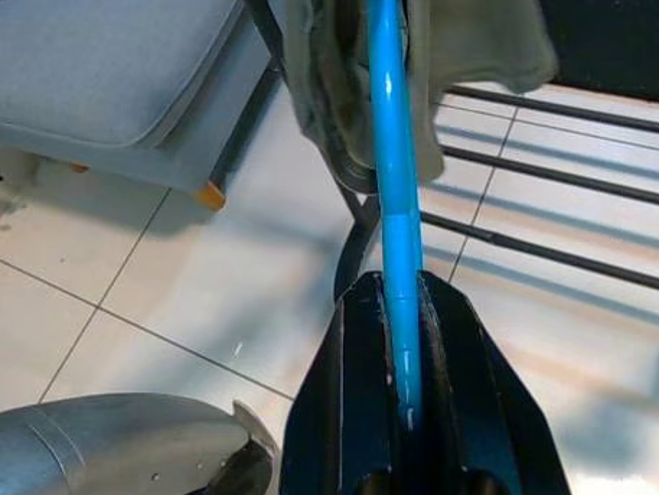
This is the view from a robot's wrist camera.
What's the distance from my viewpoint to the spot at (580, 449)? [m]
0.73 meters
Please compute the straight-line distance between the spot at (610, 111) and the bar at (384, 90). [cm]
92 centimeters
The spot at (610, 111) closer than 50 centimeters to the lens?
no
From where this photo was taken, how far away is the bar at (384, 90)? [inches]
4 inches
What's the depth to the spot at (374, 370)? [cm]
7 centimeters
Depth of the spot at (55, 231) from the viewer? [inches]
44 inches
